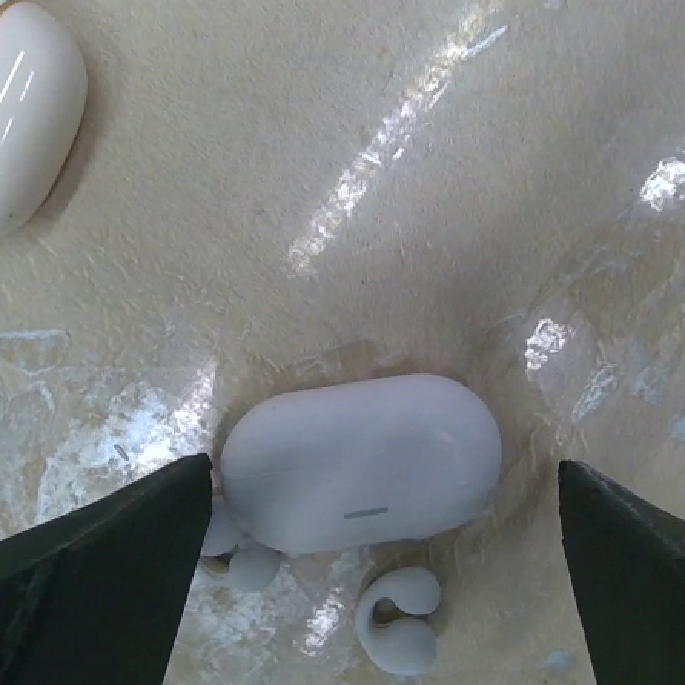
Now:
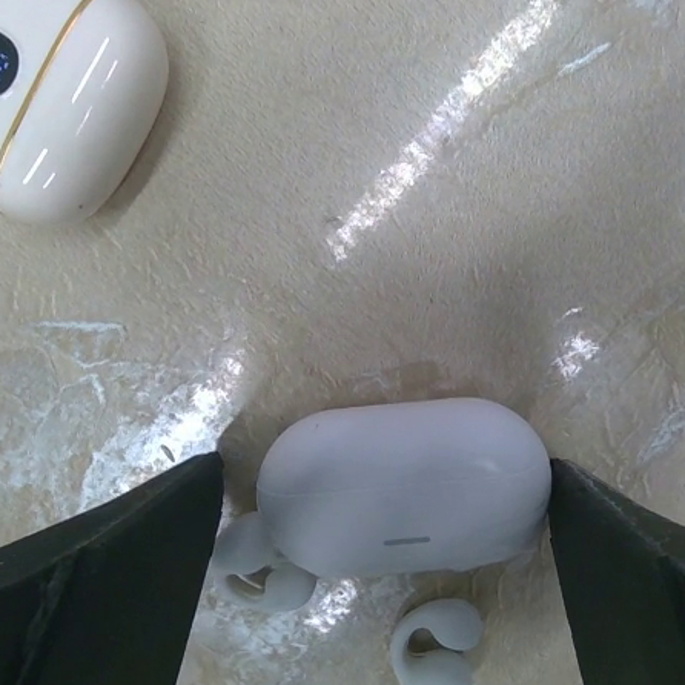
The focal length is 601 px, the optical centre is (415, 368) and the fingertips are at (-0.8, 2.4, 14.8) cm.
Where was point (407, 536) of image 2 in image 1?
[366, 508]
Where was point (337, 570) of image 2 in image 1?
[300, 546]
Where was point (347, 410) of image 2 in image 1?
[298, 394]
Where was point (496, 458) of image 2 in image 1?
[449, 429]
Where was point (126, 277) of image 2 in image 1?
[64, 283]
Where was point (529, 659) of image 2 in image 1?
[490, 620]
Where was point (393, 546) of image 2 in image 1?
[353, 518]
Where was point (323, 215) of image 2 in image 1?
[251, 208]
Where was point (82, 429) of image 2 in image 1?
[33, 436]
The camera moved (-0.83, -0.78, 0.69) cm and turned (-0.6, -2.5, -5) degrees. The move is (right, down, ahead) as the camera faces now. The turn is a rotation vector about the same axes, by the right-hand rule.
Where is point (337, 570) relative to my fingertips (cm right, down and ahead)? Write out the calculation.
Match in image 1: (300, 546)
Lens distortion: small
Corrected for the turn = (300, 546) rotated by (0.6, 2.5, 5) degrees = (313, 528)
Disparity in y = 528 − 570 = -42 px
Pixels from centre = 528 − 368 = 160 px
Depth = (focal length × move down − pixels from centre × move ahead) ÷ disparity = (601 × (-0.78) − 160 × 0.69) ÷ (-42) = (-468.78 − 110.4) ÷ (-42) = -579.18 ÷ (-42) = 13.8 cm
Right of the camera = (x − centre x) × depth ÷ focal length = (337 − 415) × 13.8 ÷ 601 = -1.8 cm
Down from the camera = (y − centre y) × depth ÷ focal length = (570 − 368) × 13.8 ÷ 601 = 4.6 cm
Offset = (right, down, depth) − fingertips = (-1.8, 4.6, 13.8) − (-0.8, 2.4, 14.8) = (-1.0, 2.2, -1.0) cm
Would the fingertips close on that exact spot? yes
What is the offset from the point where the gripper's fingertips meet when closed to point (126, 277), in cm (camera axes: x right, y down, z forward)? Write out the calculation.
Match in image 1: (64, 283)
Lens distortion: small
Corrected for the turn = (64, 283) rotated by (0.6, 2.5, 5) degrees = (106, 250)
Disparity in y = 250 − 277 = -27 px
Pixels from centre = 250 − 368 = -118 px
Depth = (focal length × move down − pixels from centre × move ahead) ÷ disparity = (601 × (-0.78) − (-118) × 0.69) ÷ (-27) = (-468.78 − (-81.42)) ÷ (-27) = -387.36 ÷ (-27) = 14.3 cm
Right of the camera = (x − centre x) × depth ÷ focal length = (126 − 415) × 14.3 ÷ 601 = -6.9 cm
Down from the camera = (y − centre y) × depth ÷ focal length = (277 − 368) × 14.3 ÷ 601 = -2.2 cm
Offset = (right, down, depth) − fingertips = (-6.9, -2.2, 14.3) − (-0.8, 2.4, 14.8) = (-6.1, -4.6, -0.5) cm
Would the fingertips close on that exact spot? no
